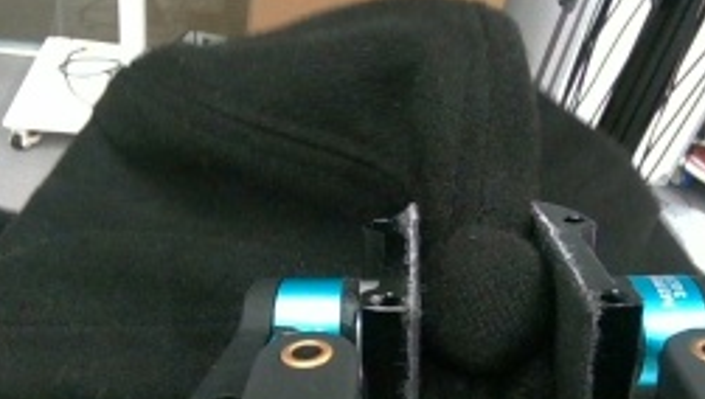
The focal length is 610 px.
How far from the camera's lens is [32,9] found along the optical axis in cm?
239.2

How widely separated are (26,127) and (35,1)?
0.72 metres

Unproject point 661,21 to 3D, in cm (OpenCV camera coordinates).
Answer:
(61.4, -35.4, 117.6)

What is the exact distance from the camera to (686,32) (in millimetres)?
1164

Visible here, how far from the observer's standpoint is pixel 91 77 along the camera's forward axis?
7.259 feet

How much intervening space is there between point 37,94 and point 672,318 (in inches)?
89.41

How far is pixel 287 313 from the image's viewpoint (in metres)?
0.08

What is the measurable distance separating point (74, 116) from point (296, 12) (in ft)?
2.62

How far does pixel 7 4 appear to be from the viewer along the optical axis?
236.2 cm

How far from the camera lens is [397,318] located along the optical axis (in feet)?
0.26

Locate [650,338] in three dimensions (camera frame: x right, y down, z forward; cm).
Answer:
(4.0, 1.8, 7.7)

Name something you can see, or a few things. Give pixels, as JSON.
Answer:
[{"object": "black hat", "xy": [279, 209]}]

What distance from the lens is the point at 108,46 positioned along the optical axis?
7.947 ft

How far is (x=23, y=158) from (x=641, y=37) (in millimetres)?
1715

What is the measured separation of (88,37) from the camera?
97.91 inches
